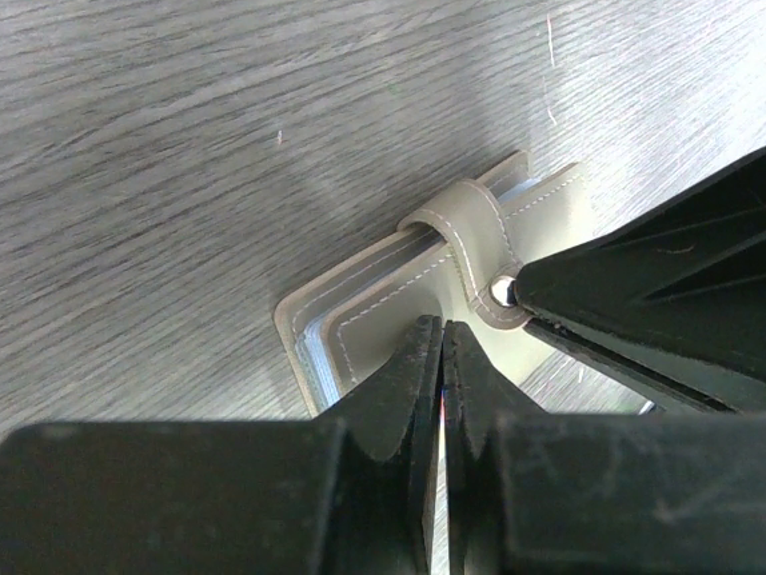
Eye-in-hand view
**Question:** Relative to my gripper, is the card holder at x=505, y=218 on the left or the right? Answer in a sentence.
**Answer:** In the photo, the card holder at x=505, y=218 is found to the right of the gripper.

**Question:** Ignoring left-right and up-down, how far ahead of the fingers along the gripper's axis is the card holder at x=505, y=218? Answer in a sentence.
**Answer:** Along where the gripper points, the separation between its tips and the card holder at x=505, y=218 is 3.0 cm.

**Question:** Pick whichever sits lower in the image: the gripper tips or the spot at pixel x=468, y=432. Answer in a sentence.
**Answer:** The spot at pixel x=468, y=432 is lower in the image.

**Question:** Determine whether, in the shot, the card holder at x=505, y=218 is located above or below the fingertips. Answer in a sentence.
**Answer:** In the shot, the card holder at x=505, y=218 is above the fingertips.

